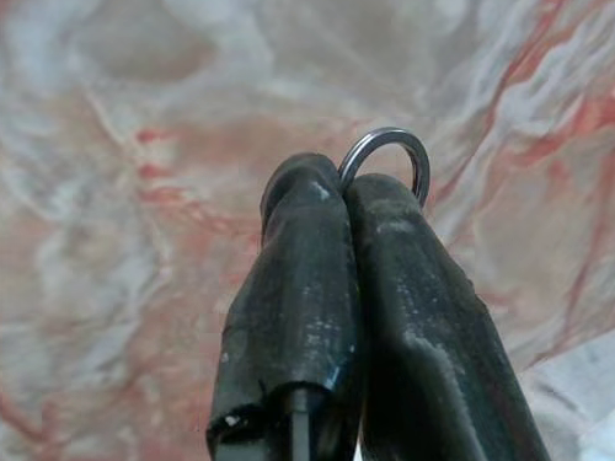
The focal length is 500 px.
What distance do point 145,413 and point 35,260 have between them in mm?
177

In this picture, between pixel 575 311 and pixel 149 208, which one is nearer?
pixel 149 208

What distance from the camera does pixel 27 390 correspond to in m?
0.358

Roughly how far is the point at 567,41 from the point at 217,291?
0.321 m

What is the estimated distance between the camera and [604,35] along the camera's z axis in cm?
36.9

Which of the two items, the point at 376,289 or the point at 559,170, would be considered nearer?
the point at 376,289

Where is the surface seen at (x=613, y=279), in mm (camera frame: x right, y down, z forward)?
(375, 60, 599)

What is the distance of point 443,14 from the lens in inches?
12.18

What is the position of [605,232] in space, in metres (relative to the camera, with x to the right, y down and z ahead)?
(0.324, 0.003, 0.529)

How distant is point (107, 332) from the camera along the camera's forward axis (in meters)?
0.354

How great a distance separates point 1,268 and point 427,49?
0.976 ft

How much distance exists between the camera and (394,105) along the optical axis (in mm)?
334

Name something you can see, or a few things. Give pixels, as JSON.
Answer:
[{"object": "key ring", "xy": [390, 155]}]

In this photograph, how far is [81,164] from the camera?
0.280 meters

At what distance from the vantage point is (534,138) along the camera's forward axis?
403 millimetres

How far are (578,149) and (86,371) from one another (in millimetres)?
444

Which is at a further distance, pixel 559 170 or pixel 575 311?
pixel 575 311

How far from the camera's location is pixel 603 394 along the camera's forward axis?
0.954 metres
